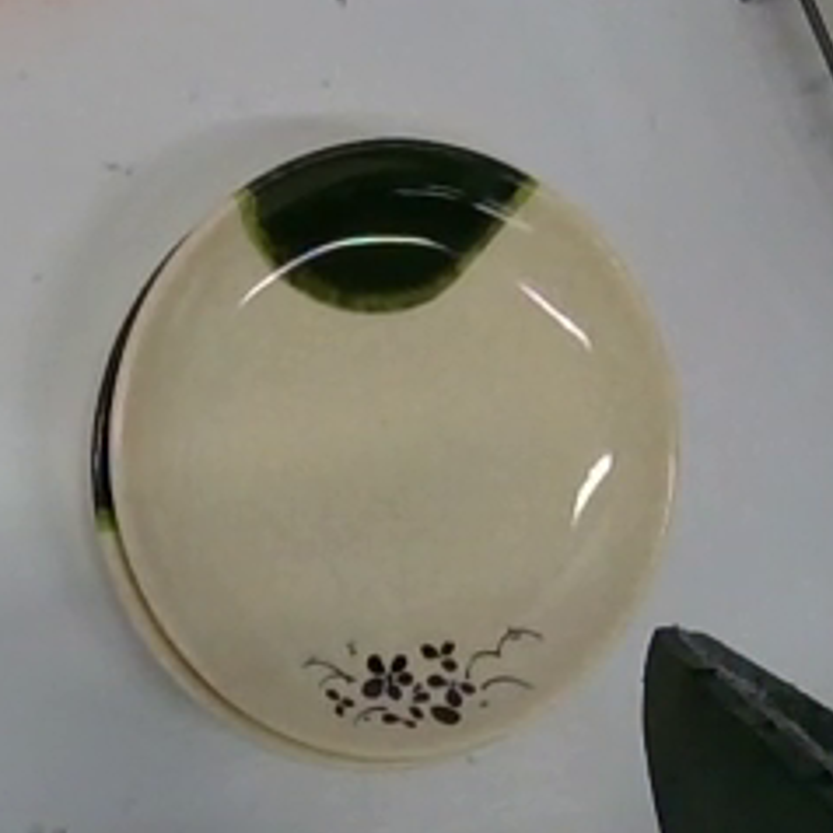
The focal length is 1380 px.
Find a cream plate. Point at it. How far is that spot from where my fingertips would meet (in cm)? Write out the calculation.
Where the fingertips would meet: at (262, 650), depth ≈ 14.9 cm
Cream plate: at (383, 432), depth ≈ 35.1 cm
Forward = object depth - fingertip depth = 35.1 - 14.9 = 20.2 cm
Right of the fingertips ≈ 2.2 cm
Down from the fingertips ≈ -3.3 cm
Straight-line distance = sqrt(forward^2 + right^2 + down^2) = sqrt(20.2^2 + 2.2^2 + (-3.3)^2) = 20.6 cm
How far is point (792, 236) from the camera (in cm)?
41.3
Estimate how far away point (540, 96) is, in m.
0.380
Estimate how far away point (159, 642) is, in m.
0.322
